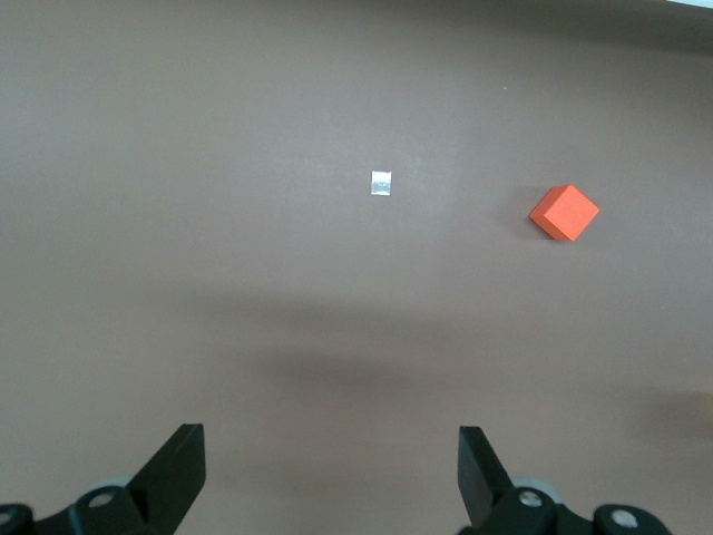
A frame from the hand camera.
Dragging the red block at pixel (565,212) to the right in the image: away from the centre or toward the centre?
Away from the centre.
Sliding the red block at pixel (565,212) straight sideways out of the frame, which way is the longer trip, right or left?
Left.
